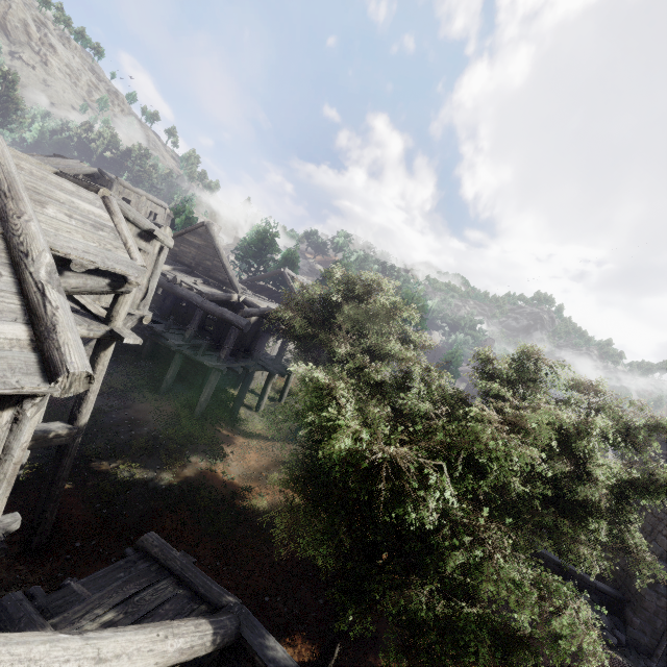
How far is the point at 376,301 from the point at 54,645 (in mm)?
14015

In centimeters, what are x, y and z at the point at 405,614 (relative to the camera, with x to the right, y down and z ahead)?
(124, 480, 570)

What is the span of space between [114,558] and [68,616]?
5.28m

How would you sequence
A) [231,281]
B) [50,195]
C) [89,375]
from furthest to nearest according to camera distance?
1. [231,281]
2. [50,195]
3. [89,375]

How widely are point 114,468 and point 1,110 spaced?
64.9 metres

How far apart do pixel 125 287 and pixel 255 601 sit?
9.03 m

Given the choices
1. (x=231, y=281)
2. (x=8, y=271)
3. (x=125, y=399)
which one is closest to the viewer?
(x=8, y=271)

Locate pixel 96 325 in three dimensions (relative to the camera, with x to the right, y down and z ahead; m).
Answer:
(-5.63, -0.19, 7.91)

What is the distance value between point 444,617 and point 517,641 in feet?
3.63

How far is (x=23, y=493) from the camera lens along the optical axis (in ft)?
32.5

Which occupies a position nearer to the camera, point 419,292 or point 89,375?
point 89,375

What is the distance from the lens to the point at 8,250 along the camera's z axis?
551 cm

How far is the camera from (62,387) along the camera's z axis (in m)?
4.75

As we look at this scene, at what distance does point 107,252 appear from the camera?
24.8 ft

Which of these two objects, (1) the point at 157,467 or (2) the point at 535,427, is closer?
(2) the point at 535,427

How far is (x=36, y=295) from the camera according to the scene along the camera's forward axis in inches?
203

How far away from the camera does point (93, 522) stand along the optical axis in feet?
32.4

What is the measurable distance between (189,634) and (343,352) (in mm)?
9485

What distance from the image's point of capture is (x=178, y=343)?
1584cm

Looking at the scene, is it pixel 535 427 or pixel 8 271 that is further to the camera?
pixel 535 427

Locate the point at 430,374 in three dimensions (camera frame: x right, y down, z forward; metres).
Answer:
(2.52, 1.06, 8.61)

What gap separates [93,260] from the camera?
700cm

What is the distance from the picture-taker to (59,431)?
8047mm
